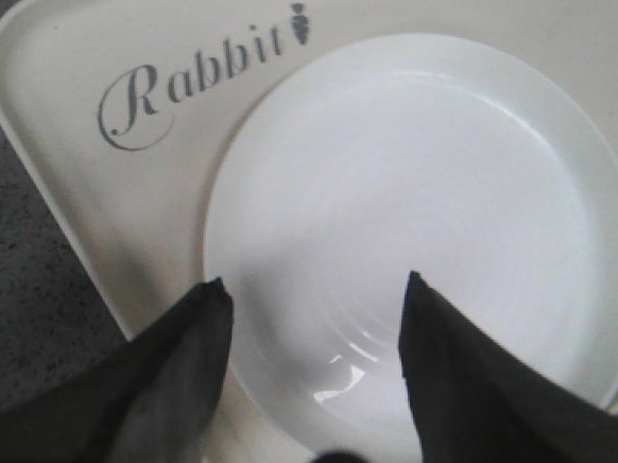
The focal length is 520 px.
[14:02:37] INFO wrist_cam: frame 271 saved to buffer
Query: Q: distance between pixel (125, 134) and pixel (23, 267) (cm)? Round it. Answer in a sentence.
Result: In the real scene, pixel (125, 134) and pixel (23, 267) are separated by 6 cm, point to point.
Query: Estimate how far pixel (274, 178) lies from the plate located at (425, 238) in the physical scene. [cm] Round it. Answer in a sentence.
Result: The direct distance between the plate located at (425, 238) and pixel (274, 178) works out to 7 cm.
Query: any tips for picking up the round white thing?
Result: grip the rim gently, it looks smooth and slippery
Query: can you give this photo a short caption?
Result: gripper above an empty round dish
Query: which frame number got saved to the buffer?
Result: frame 271 was saved to the buffer.
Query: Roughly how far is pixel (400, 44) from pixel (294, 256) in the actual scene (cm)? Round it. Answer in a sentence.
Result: As the crow flies, pixel (400, 44) to pixel (294, 256) is 11 cm.
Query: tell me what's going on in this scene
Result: a shiny white round dish is sitting on a cream tray with some lettering and a little motif printed on it. the tray rests on a dark speckled surface. two dark, blurry gripper fingers reach in from the bottom of the view.
